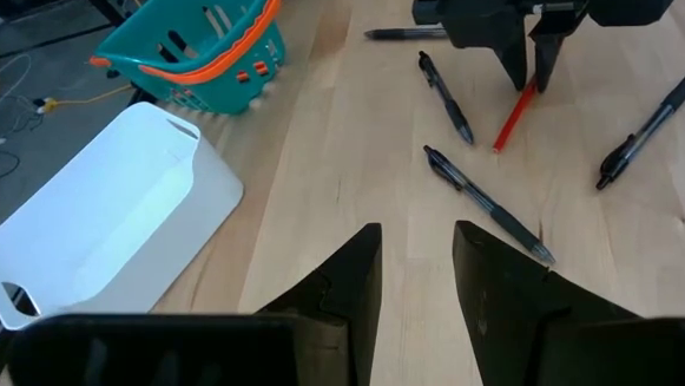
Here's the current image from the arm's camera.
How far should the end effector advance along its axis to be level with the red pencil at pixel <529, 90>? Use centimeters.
approx. 25.3 centimeters
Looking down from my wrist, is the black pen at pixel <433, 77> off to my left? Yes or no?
no
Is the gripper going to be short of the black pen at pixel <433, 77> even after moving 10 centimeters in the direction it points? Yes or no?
yes
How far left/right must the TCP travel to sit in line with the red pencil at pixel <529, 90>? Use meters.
0.128 meters to the right
